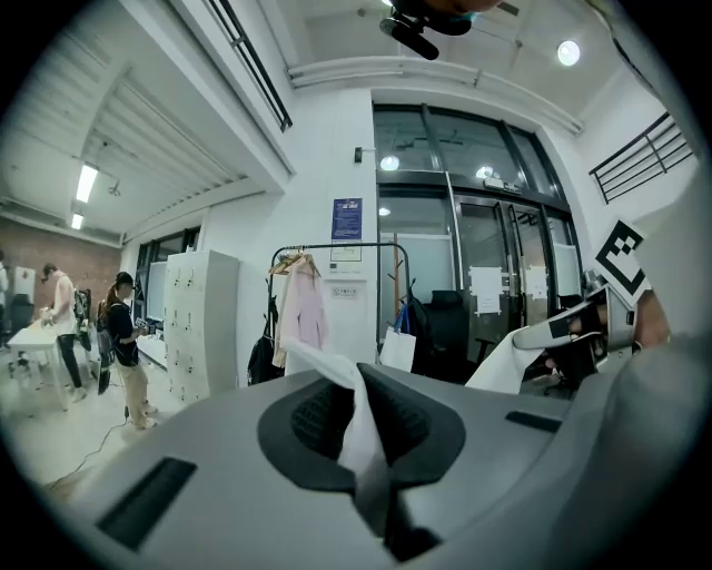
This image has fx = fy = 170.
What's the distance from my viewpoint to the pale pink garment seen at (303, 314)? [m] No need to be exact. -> about 1.0 meters
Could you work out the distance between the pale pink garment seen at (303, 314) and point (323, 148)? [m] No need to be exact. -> about 2.0 meters
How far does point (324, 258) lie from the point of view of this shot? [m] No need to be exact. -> about 1.6 meters
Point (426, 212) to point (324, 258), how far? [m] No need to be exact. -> about 1.4 meters
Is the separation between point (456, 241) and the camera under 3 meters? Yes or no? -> yes
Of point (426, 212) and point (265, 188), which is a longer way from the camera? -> point (426, 212)
